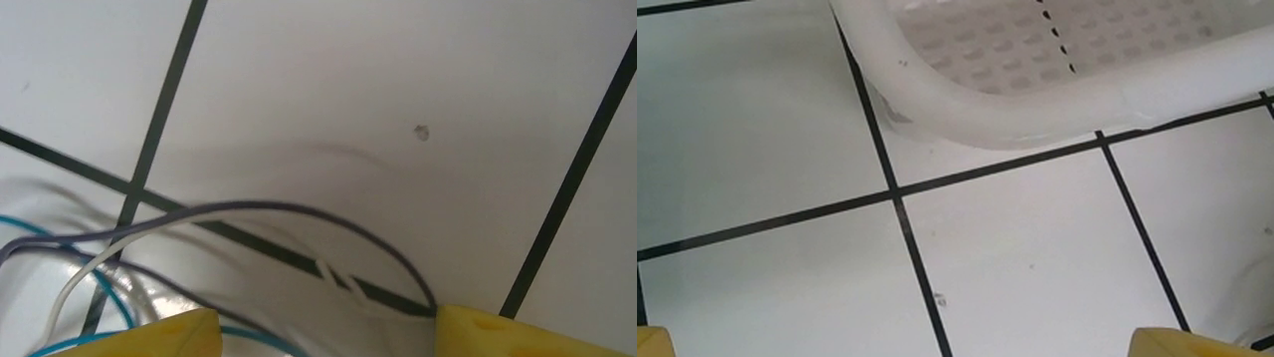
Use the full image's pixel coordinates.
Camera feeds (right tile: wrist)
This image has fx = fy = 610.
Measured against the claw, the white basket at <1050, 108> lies right.
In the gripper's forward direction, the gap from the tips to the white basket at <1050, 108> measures 0.06 m.
